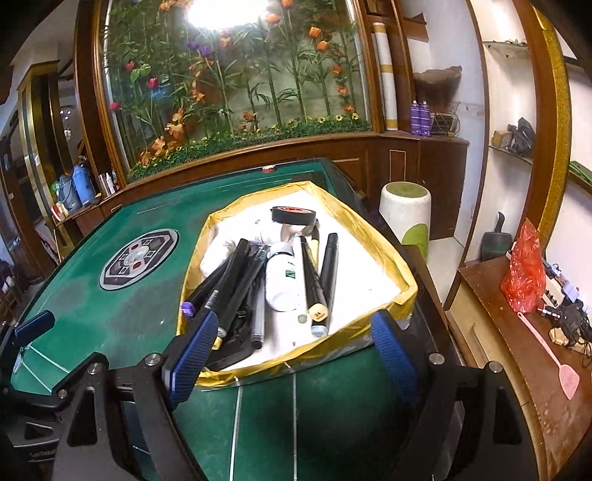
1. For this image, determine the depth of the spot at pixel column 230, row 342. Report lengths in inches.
6.2in
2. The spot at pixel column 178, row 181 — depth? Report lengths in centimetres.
129.8cm
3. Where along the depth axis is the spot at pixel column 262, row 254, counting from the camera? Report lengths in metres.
0.239m
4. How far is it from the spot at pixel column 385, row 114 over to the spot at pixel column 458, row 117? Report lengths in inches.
20.6in
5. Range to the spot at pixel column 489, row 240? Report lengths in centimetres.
84.9cm
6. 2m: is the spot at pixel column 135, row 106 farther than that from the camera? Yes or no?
no
